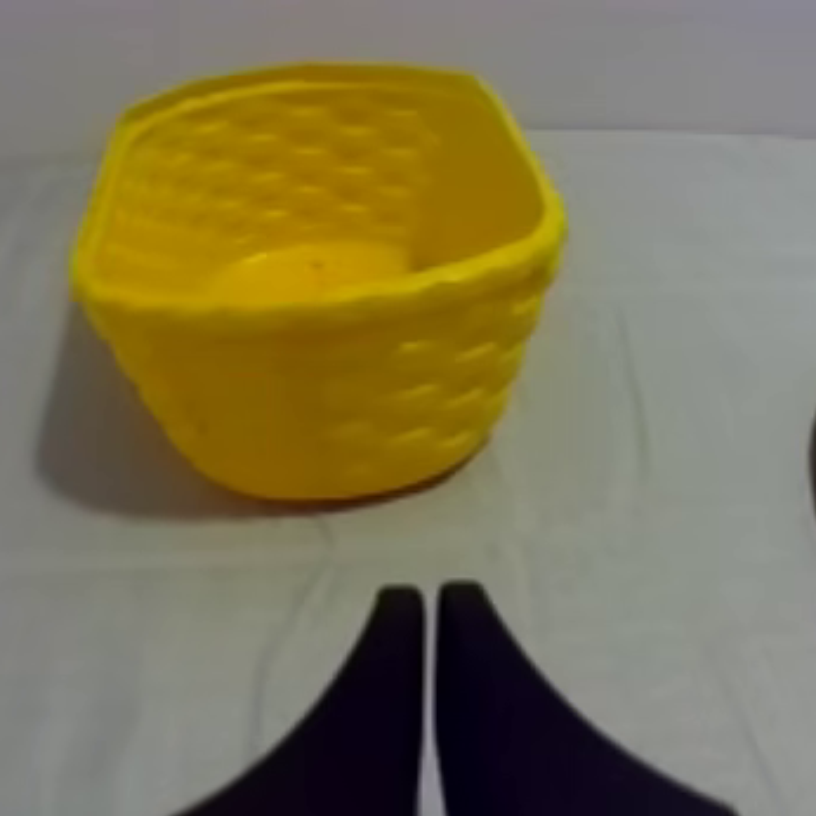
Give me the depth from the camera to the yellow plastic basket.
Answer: 20.3 in
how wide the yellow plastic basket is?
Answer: 7.0 in
